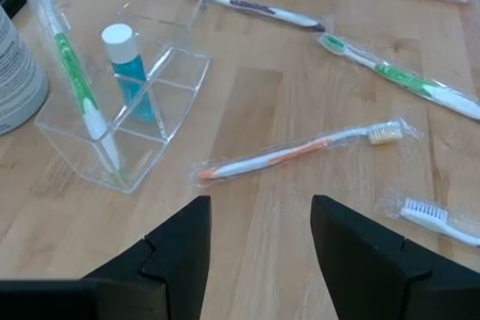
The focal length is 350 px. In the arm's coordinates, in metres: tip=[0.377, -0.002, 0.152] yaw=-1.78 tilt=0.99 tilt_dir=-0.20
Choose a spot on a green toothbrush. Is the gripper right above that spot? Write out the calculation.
Green toothbrush: at (67, 59)
Where the gripper would land: (246, 311)
Gap right in the picture ≈ -0.128 m
Gap up in the picture ≈ 0.150 m
Picture right, in the arm's axes = (cos(yaw), sin(yaw)) = (cos(-1.78), sin(-1.78)) = (-0.208, -0.978)
Picture up, in the arm's axes = (-sin(yaw), cos(yaw)) = (0.978, -0.208)
Move = gap right × picture right + gap up × picture up = -0.128 × (-0.208, -0.978) + 0.150 × (0.978, -0.208) = (0.173, 0.094) m
New position = tip + move = (0.377, -0.002) + (0.173, 0.094) = (0.550, 0.092) m
Length of the move = √(0.173² + 0.094²) = 0.197 m
Lined up (within 0.02 m)? 0.197 ≥ 0.02, so no
